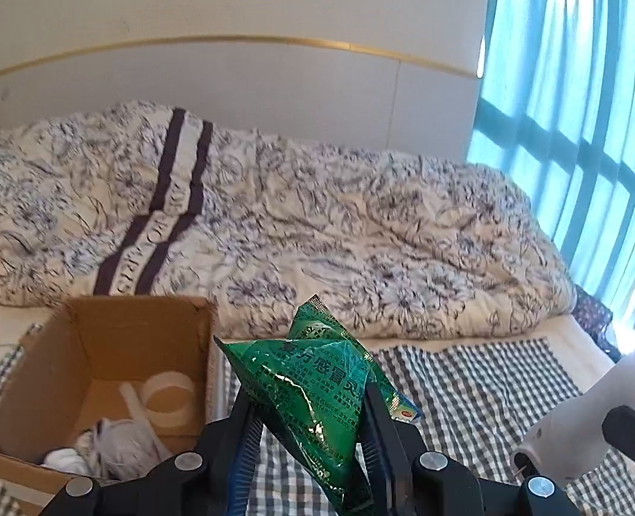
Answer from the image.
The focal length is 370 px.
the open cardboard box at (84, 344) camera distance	43.2 cm
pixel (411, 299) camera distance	63.6 cm
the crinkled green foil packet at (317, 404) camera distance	9.2 cm
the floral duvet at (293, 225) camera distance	82.8 cm
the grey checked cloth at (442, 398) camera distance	51.0 cm
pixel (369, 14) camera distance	107.1 cm
